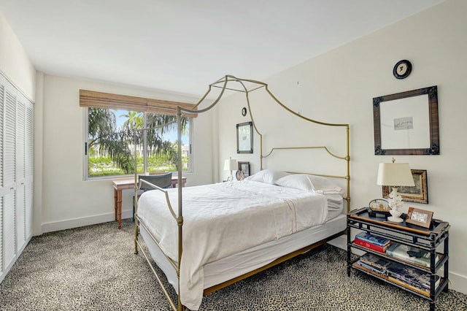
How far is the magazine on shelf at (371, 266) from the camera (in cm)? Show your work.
Edges: (356, 263), (385, 268)
True span ~ 27.5 cm
Span in the image = sqrt((385 - 356)**2 + (268 - 263)**2) = 29 px
Focal length ~ 220 px
Depth = focal length * true span / span in the image = 220 * 27.5 / 29 = 208.6 cm
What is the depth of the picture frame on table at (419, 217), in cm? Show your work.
Edges: (407, 214), (432, 220)
True span ~ 22.2 cm
Span in the image = sqrt((432 - 407)**2 + (220 - 214)**2) = 26 px
Depth = focal length * true span / span in the image = 220 * 22.2 / 26 = 187.8 cm
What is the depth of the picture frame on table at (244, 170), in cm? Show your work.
Edges: (245, 161), (245, 177)
True span ~ 32.5 cm
Span in the image = 177 - 161 = 16 px
Depth = focal length * true span / span in the image = 220 * 32.5 / 16 = 446.9 cm
